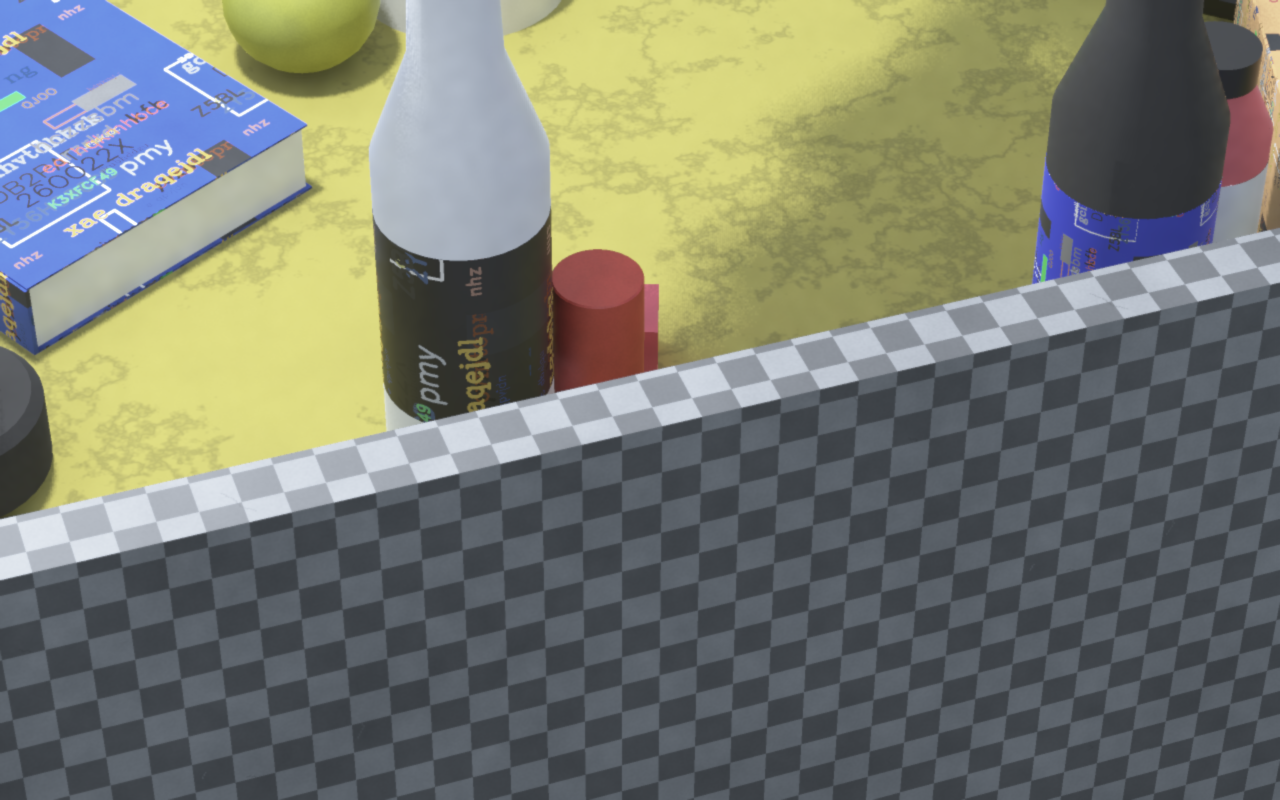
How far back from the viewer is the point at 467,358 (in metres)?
1.11

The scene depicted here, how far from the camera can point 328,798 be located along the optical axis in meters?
0.84

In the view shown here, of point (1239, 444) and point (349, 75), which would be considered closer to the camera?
point (1239, 444)

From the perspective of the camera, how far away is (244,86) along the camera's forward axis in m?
1.30

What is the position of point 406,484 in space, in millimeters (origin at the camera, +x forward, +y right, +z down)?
(784, -56, 20)

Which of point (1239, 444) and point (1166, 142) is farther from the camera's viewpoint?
point (1166, 142)

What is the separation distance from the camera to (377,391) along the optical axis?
47.61 inches

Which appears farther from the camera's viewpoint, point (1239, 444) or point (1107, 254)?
point (1107, 254)

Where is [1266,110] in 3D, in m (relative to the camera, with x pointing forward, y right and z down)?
(1.196, 0.227, -0.105)

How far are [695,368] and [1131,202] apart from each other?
0.33 metres

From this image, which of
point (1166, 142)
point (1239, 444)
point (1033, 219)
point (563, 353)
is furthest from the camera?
point (1033, 219)

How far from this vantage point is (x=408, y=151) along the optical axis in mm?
1067

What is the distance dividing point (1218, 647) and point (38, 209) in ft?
1.69

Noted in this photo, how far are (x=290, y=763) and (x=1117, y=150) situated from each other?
1.296 feet

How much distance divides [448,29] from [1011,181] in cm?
33.7

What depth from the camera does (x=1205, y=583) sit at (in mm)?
910

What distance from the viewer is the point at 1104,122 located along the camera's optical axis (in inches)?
42.78

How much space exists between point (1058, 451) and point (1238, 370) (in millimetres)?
52

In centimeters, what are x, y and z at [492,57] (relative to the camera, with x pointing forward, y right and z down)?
(105.5, -4.7, -11.0)

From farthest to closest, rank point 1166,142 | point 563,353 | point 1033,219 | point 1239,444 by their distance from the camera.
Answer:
point 1033,219
point 563,353
point 1166,142
point 1239,444

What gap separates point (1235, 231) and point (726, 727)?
411mm

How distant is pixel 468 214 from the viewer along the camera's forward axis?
1072 mm

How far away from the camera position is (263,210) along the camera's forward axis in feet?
4.22
